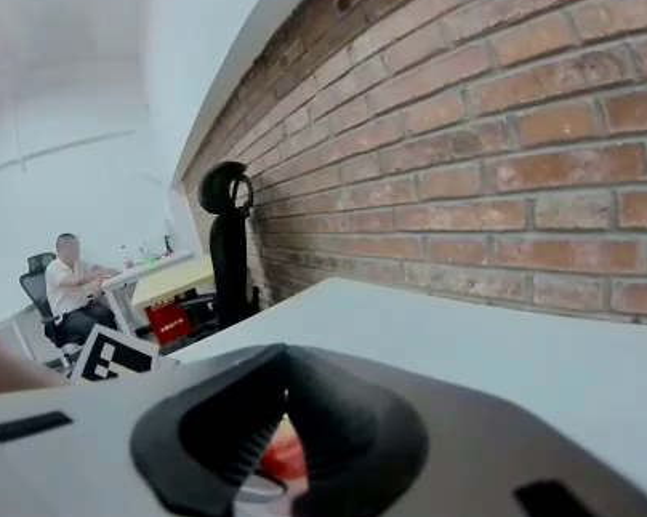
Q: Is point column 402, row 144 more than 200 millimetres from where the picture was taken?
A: Yes
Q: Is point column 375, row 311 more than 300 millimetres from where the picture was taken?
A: Yes
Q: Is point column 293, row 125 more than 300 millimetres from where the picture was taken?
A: Yes
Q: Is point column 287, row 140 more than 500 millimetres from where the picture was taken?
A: Yes
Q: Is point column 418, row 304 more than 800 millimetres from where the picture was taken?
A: No
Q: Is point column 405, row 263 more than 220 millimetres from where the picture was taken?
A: Yes
